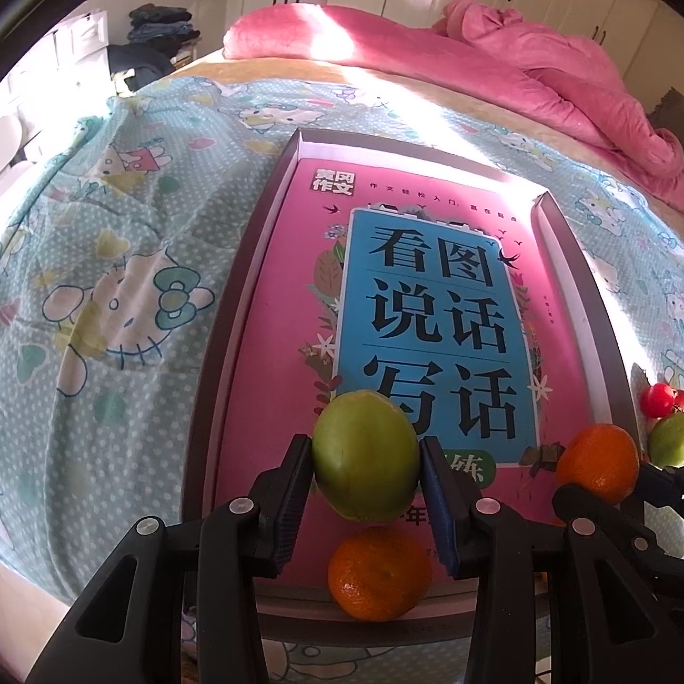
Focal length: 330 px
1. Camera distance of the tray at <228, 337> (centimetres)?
I'd say 13.9 cm.
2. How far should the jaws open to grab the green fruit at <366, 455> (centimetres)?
Maybe 3.7 cm.
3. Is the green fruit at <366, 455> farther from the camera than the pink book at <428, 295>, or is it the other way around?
The pink book is the more distant one.
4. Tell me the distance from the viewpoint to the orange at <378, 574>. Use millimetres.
Roughly 93 mm from the viewpoint.
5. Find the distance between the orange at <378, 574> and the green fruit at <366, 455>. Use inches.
That's roughly 1.7 in.
